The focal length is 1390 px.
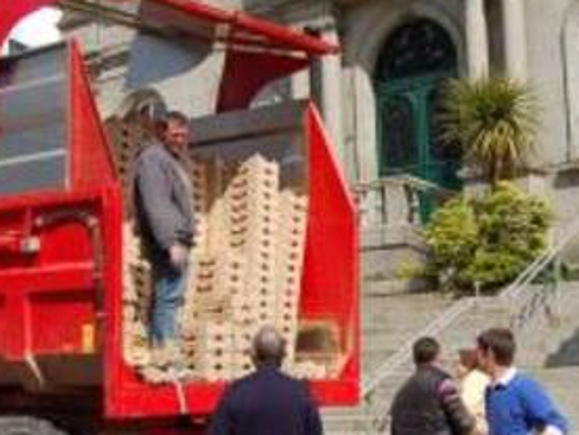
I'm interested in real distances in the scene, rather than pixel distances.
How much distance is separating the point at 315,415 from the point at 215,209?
294 cm

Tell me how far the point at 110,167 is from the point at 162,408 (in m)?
1.48

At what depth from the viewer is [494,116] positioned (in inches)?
836

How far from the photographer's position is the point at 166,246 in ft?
28.0

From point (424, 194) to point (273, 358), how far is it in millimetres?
15883

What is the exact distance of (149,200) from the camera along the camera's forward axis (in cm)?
855

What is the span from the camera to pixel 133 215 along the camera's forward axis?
28.5 ft

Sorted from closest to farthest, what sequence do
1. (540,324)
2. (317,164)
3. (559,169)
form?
1. (317,164)
2. (540,324)
3. (559,169)

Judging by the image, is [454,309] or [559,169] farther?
[559,169]

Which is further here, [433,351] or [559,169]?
[559,169]

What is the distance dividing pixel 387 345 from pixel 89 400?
950 centimetres

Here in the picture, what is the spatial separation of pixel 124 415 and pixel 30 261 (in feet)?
3.90

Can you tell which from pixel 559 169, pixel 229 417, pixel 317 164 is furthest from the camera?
pixel 559 169

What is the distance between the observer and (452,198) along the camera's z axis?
22190 mm

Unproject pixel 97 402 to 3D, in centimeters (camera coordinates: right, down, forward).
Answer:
(-123, 119, 896)

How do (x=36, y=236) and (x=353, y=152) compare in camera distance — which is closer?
(x=36, y=236)

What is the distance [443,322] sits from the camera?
1698 cm

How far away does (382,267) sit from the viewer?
69.9 feet

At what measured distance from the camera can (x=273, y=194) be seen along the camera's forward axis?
977 centimetres

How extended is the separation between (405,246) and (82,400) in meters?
12.6

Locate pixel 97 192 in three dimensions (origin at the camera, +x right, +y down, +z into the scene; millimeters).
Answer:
(-1125, -145, 8269)

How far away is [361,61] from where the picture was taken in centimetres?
2485

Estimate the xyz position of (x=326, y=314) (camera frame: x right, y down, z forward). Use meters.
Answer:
(0.26, 0.69, 9.97)
